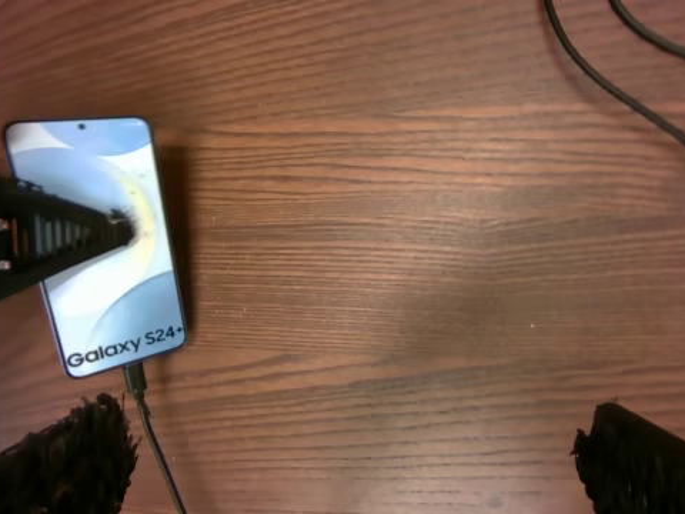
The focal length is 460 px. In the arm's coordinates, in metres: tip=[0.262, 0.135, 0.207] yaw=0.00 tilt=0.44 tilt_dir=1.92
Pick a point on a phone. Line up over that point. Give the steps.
Phone: at (83, 157)
Where the gripper would land: (420, 301)
Gap right in the picture ≈ -0.194 m
Gap up in the picture ≈ 0.089 m
Picture right, in the arm's axes = (cos(yaw), sin(yaw)) = (cos(0.00), sin(0.00)) = (1.000, 0.000)
Picture up, in the arm's axes = (-sin(yaw), cos(yaw)) = (0.000, 1.000)
Move = gap right × picture right + gap up × picture up = -0.194 × (1.000, 0.000) + 0.089 × (0.000, 1.000) = (-0.194, 0.089) m
Target = tip + move = (0.262, 0.135) + (-0.194, 0.089) = (0.068, 0.224) m
Length of the move = √((-0.194)² + 0.089²) = 0.213 m
Lined up already (within 0.02 m)? 0.213 ≥ 0.02, so no
